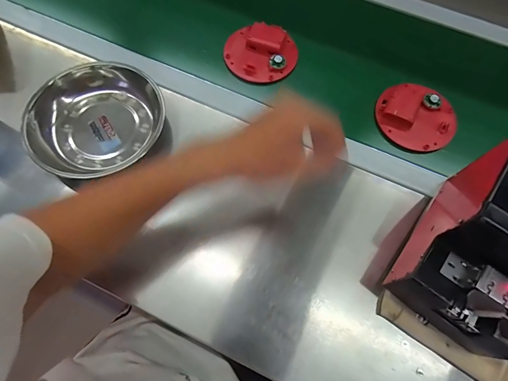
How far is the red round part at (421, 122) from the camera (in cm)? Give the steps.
Edge pixels: (375, 117), (456, 117)
Actual size ≈ 12.6 cm
Size in pixels = 456 − 375 = 81 px
Focal length ≈ 310 px
Depth = focal length × actual size / size in pixels = 310 × 12.6 / 81 = 48.2 cm
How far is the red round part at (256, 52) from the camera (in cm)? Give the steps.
Edge pixels: (223, 52), (298, 52)
Actual size ≈ 12.6 cm
Size in pixels = 298 − 223 = 75 px
Depth = focal length × actual size / size in pixels = 310 × 12.6 / 75 = 52.1 cm
